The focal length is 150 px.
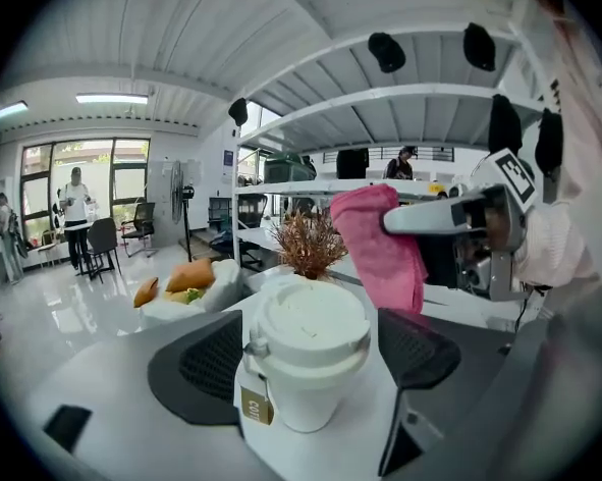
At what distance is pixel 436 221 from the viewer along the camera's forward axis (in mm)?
94

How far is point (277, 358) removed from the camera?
0.065 meters

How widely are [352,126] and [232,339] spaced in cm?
114.7

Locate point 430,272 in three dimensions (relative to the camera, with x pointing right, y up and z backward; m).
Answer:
(0.142, -0.036, -0.136)

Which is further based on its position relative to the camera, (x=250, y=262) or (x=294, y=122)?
(x=250, y=262)

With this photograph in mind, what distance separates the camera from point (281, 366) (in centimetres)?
6.2

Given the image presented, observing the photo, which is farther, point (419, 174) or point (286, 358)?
point (419, 174)

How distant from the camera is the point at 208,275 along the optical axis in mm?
1134

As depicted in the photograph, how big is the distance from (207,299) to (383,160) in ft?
21.795

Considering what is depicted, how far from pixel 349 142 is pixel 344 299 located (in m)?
1.338

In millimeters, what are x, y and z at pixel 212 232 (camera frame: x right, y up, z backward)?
(-2156, 182, -3489)

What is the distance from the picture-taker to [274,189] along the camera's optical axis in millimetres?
916

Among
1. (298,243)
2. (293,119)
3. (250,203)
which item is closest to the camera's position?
(298,243)

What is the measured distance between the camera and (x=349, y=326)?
0.259 ft

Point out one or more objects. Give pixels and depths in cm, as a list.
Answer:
- cup (307, 358): 5.9 cm
- cloth (382, 247): 12.8 cm

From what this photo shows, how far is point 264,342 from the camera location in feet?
0.221

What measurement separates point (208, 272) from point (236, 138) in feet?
3.772

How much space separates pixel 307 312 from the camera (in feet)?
0.268
